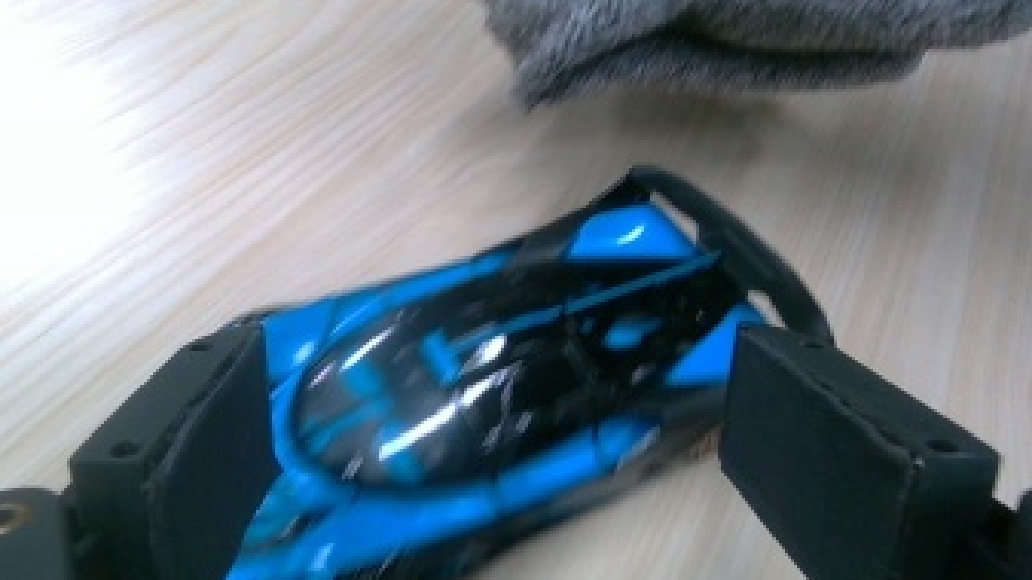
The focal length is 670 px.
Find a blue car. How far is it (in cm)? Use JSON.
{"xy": [490, 386], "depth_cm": 13.7}
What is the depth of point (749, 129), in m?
0.249
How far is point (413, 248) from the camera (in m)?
0.197
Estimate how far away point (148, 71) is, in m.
0.238
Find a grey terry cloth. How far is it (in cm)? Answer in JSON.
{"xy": [673, 22], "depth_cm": 17.0}
